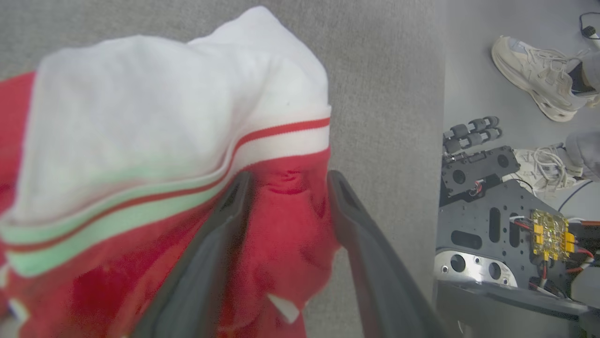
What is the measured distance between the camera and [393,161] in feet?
0.51

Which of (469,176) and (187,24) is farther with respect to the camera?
(469,176)

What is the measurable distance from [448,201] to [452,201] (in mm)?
10

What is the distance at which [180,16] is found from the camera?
137 millimetres

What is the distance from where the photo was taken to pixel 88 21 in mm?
126

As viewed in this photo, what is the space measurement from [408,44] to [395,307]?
19.2cm

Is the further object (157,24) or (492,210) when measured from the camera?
(492,210)

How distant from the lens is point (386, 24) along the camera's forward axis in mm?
178

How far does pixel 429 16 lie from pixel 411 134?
4.61 inches

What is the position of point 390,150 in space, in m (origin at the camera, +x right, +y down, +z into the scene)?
(0.063, -0.009, 0.156)

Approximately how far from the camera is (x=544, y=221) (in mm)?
416

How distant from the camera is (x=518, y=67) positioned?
0.55 metres

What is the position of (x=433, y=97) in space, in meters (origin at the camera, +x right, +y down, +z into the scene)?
(0.106, -0.051, 0.176)

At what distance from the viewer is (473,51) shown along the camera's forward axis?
559 mm

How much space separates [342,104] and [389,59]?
0.197 feet

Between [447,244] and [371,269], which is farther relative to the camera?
[447,244]

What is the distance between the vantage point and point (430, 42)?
187 mm

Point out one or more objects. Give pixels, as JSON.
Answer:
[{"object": "white sleeve", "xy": [141, 118]}]
